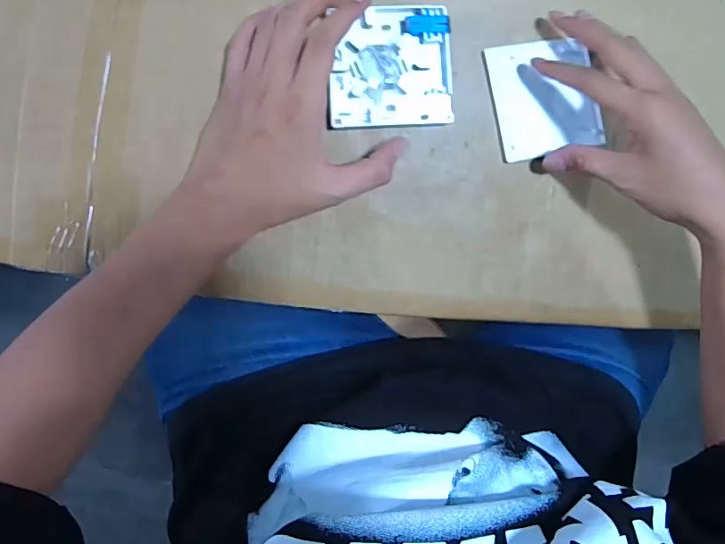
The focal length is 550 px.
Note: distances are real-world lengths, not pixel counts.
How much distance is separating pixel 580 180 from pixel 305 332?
25.7 cm

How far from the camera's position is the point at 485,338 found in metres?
0.472

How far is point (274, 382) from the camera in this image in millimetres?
436

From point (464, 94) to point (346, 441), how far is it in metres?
0.268

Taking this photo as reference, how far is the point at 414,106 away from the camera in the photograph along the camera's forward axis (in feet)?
1.257

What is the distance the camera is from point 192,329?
0.449m

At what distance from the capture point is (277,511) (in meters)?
0.353

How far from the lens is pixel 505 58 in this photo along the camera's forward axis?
37.9 centimetres

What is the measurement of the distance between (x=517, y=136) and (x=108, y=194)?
31.4 cm

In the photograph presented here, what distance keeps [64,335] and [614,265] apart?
0.401 metres

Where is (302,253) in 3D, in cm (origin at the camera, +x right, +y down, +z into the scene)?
(-4.4, -1.3, 40.5)

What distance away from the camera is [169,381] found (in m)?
0.459

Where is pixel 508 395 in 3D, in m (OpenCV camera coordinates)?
(0.119, 0.104, 0.436)

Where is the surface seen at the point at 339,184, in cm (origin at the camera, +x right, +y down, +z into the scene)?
(-1.5, -5.6, 35.3)

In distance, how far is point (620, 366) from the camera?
483 mm

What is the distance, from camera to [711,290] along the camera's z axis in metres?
0.335
